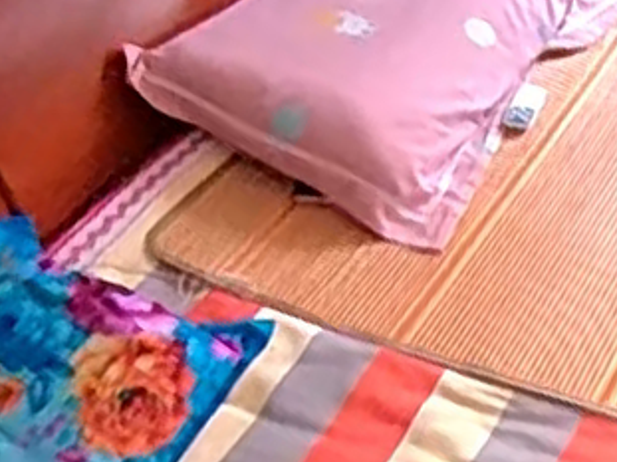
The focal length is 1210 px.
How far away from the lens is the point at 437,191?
5.031 feet

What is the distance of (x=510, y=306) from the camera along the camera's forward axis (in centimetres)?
139.3

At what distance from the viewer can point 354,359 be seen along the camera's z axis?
1.329 meters

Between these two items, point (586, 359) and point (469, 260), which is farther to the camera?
point (469, 260)

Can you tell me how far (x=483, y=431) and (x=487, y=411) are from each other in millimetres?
26

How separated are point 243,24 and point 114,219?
0.322 metres

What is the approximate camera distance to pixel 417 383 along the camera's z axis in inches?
50.82

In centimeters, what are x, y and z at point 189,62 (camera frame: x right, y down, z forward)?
(-15.5, -22.1, 160.3)

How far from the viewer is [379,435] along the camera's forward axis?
1.248m

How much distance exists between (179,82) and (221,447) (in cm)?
52.4

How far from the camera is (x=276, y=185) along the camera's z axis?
62.12 inches

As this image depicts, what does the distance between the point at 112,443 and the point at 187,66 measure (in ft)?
1.814

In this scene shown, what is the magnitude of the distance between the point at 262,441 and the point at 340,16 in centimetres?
66.6

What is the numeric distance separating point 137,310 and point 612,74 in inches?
31.01

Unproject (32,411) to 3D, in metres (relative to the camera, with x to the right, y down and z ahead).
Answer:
(-0.276, 0.182, 1.266)

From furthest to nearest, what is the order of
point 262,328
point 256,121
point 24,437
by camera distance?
point 256,121, point 262,328, point 24,437

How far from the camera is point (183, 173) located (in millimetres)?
1605

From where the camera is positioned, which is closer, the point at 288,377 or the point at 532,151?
the point at 288,377

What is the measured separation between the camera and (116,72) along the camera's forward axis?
1.603m

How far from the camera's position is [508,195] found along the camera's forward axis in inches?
60.79

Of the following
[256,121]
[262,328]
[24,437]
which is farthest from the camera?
[256,121]

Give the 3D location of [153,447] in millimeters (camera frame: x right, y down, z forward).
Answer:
(-156, 220, 1268)
